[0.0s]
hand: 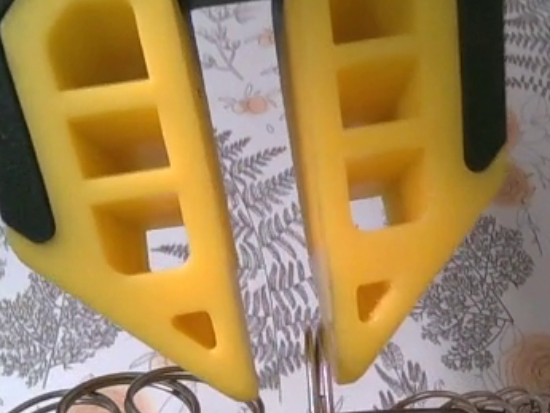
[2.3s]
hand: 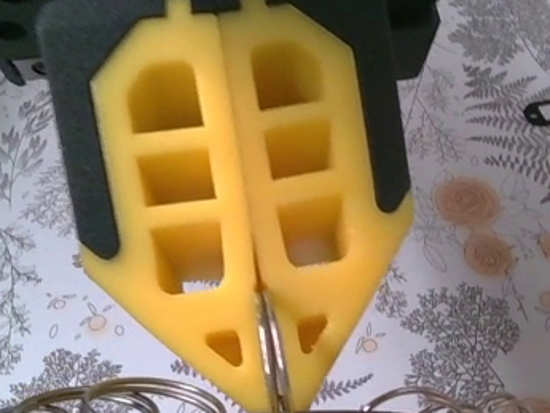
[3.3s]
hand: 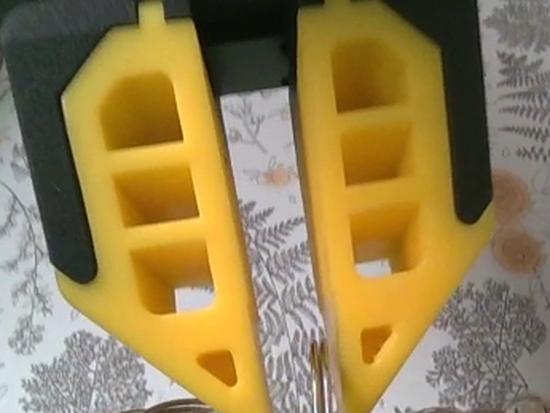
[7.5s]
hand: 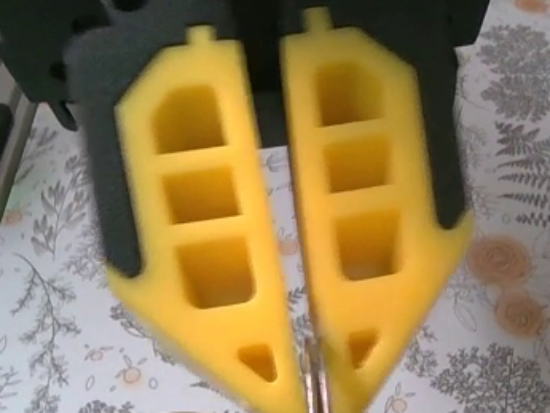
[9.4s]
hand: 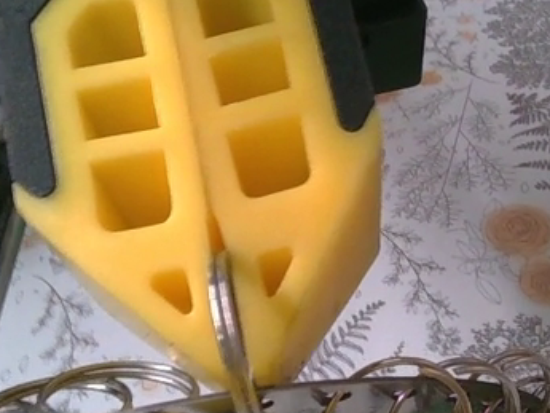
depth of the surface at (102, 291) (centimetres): 8.3
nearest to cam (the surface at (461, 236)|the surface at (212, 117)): surface at (212, 117)
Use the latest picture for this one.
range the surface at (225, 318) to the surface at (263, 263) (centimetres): 0.9
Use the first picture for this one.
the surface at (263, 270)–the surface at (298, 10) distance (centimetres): 23.3
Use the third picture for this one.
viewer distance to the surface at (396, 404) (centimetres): 28.8
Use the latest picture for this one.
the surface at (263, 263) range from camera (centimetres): 8.2
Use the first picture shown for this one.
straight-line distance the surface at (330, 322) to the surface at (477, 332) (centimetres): 21.4
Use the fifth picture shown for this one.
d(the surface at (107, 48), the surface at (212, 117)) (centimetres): 2.2
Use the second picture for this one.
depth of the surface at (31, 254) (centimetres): 36.8
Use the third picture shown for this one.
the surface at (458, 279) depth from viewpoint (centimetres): 9.2
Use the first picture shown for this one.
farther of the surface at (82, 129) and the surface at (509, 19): surface at (509, 19)
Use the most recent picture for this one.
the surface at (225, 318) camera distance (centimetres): 7.8
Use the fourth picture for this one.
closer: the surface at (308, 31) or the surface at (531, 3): surface at (308, 31)
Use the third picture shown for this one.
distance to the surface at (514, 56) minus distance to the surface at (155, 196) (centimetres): 34.5
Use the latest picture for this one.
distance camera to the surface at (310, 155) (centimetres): 8.4
